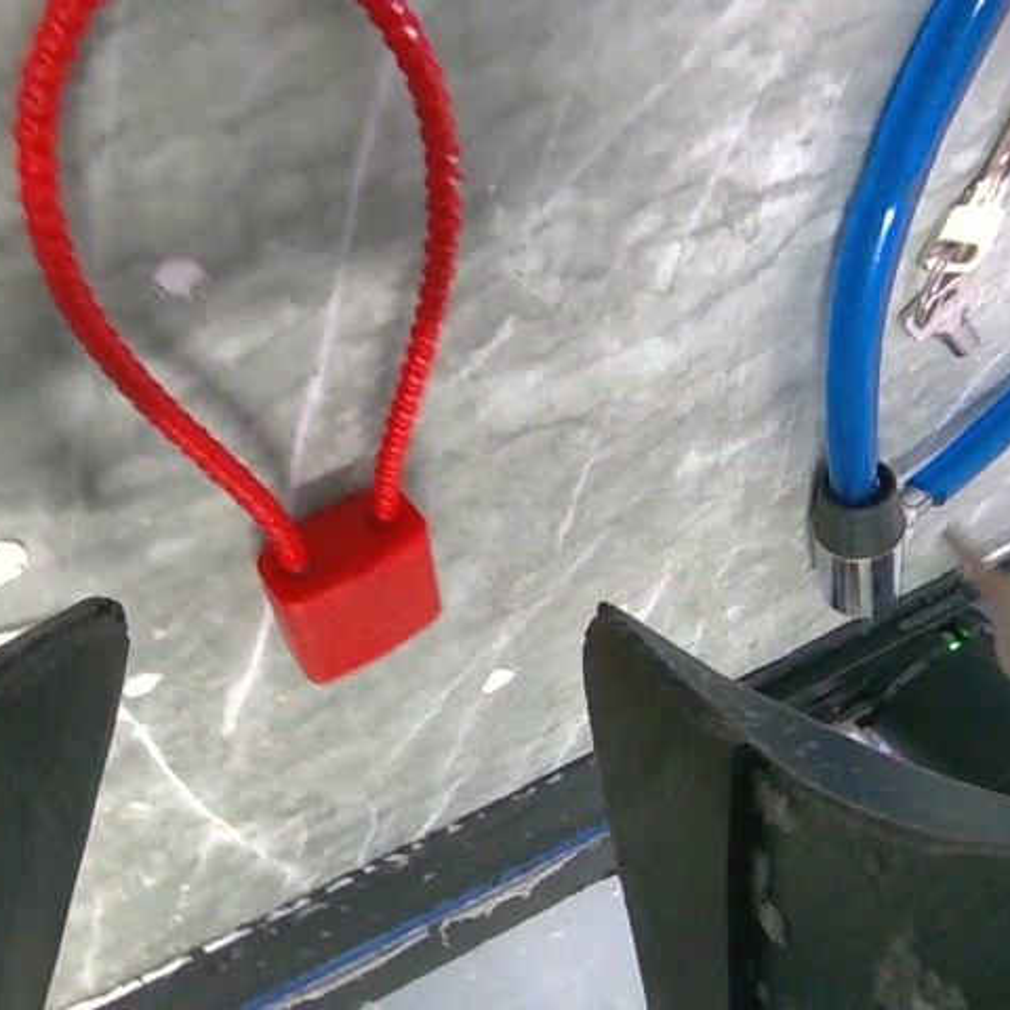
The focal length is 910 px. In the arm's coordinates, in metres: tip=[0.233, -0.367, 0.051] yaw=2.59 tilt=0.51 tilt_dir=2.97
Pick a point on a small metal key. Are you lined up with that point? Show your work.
Small metal key: at (958, 247)
Spot straight below the gripper: (294, 528)
Gap right in the picture ~ 0.177 m
Gap up in the picture ~ 0.017 m
Picture right, in the arm's axes = (cos(yaw), sin(yaw)) = (cos(2.59), sin(2.59)) = (-0.852, 0.524)
Picture up, in the arm's axes = (-sin(yaw), cos(yaw)) = (-0.524, -0.852)
Move = gap right * picture right + gap up * picture up = 0.177 * (-0.852, 0.524) + 0.017 * (-0.524, -0.852) = (-0.160, 0.078) m
Goal = tip + move = (0.233, -0.367) + (-0.160, 0.078) = (0.073, -0.289) m
Length of the move = sqrt((-0.160)**2 + 0.078**2) = 0.178 m
Lined up (within 0.02 m)? 0.178 >= 0.02, so no
